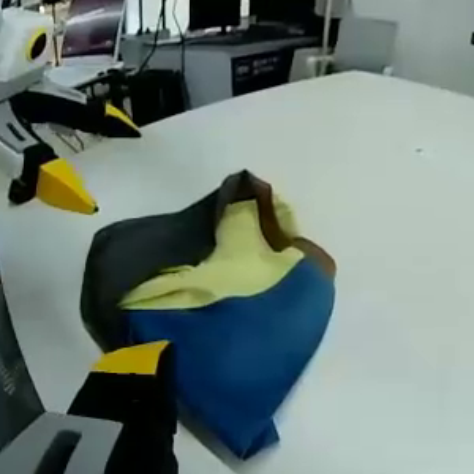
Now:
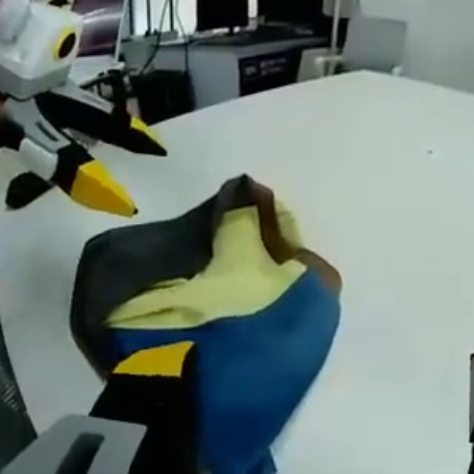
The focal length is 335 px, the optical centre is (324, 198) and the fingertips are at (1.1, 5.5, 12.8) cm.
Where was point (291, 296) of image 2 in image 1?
[290, 280]
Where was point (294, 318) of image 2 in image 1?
[293, 300]
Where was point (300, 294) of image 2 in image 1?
[298, 279]
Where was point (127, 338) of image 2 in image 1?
[140, 318]
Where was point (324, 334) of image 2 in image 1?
[320, 315]
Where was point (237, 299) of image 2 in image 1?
[241, 282]
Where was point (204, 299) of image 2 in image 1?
[211, 281]
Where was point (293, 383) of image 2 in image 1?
[291, 360]
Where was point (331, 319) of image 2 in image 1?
[327, 302]
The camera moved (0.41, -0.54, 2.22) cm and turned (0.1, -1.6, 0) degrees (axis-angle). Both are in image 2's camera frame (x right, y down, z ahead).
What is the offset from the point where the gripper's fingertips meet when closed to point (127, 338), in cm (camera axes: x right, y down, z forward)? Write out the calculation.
Match in image 1: (140, 318)
Lens distortion: too large to triangulate
Depth ≈ 15.9 cm
Right of the camera ≈ -11.6 cm
Down from the camera ≈ 8.3 cm
Offset = (right, down, depth) - fingertips = (-11.6, 8.3, 15.9) - (1.1, 5.5, 12.8) = (-12.7, 2.8, 3.1) cm
Between the fingers? no
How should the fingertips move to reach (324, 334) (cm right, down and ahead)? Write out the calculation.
Match in image 1: (320, 315)
Lens distortion: too large to triangulate
Depth ≈ 21.2 cm
Right of the camera ≈ 0.0 cm
Down from the camera ≈ 9.1 cm
Offset = (right, down, depth) - fingertips = (0.0, 9.1, 21.2) - (1.1, 5.5, 12.8) = (-1.1, 3.6, 8.4) cm
Between the fingers? no
